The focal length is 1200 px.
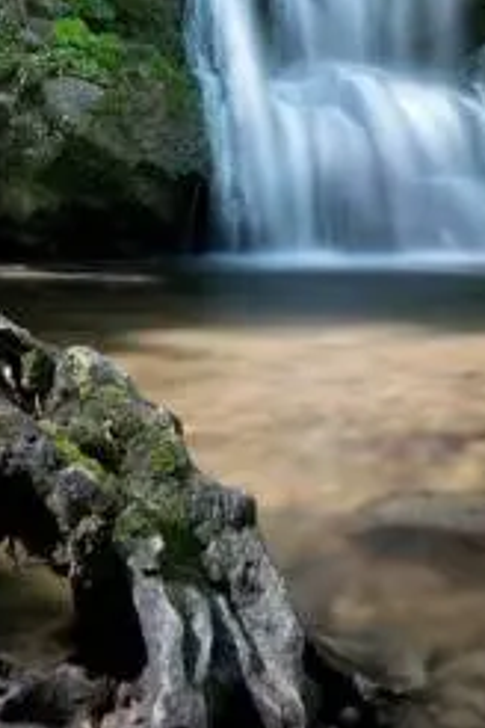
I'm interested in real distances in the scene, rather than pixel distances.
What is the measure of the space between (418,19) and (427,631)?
31.8 feet

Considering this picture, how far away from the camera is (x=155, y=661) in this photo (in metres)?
2.10

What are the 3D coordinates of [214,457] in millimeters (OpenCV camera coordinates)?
(-90, 315, 4240)

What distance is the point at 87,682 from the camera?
7.36 ft

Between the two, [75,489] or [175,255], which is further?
[175,255]

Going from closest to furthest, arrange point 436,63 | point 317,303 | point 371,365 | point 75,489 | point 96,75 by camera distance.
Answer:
point 75,489
point 371,365
point 317,303
point 96,75
point 436,63

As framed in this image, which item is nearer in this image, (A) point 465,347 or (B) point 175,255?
(A) point 465,347

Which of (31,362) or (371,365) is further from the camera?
(371,365)

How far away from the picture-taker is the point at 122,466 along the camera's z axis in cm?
246

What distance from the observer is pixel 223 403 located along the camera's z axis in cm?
504

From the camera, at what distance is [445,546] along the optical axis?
3.32 metres

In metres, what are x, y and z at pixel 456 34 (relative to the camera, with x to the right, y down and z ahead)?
(2.13, -3.29, 11.57)

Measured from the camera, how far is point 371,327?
6.84 metres

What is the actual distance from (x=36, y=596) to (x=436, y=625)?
0.90 m

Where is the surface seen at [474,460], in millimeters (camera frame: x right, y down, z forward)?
(805, 330, 4138)

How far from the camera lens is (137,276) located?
886 centimetres

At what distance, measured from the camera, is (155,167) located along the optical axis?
9.48 meters

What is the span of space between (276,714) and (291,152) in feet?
27.6

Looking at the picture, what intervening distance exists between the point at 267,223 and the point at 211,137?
864 millimetres

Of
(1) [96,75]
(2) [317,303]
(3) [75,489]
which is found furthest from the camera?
(1) [96,75]

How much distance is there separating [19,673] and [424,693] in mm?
796

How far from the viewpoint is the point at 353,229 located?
10.3m

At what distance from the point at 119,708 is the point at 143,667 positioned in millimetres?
146
